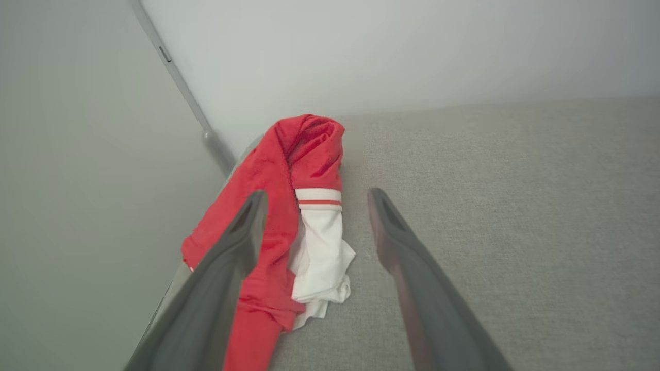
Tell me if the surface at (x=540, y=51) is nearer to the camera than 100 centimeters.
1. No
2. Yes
2.
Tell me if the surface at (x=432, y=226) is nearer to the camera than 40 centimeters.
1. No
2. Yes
2.
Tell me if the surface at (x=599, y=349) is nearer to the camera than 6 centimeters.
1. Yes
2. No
2.
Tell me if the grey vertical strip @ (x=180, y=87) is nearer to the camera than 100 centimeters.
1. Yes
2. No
1.
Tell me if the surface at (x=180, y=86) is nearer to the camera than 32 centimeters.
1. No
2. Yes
1.
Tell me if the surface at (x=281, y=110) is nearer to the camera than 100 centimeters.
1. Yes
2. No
1.
